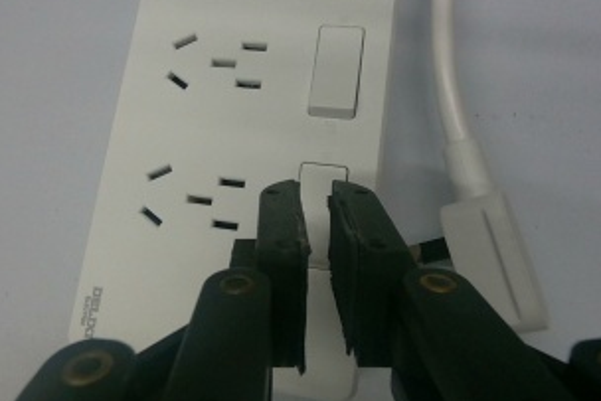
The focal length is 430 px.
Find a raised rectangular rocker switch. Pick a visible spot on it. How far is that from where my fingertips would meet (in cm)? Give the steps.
Where the fingertips would meet: at (310, 216), depth ≈ 11.2 cm
Raised rectangular rocker switch: at (337, 70), depth ≈ 12.9 cm
Ahead = object depth - fingertip depth = 12.9 - 11.2 = 1.7 cm
Right of the fingertips ≈ 0.9 cm
Down from the fingertips ≈ -4.3 cm
Total distance = sqrt(ahead^2 + right^2 + down^2) = sqrt(1.7^2 + 0.9^2 + (-4.3)^2) = 4.7 cm
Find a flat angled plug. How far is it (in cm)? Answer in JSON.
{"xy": [495, 259], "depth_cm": 10.4}
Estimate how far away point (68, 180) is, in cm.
16.4
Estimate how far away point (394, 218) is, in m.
0.142
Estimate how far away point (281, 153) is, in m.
0.127
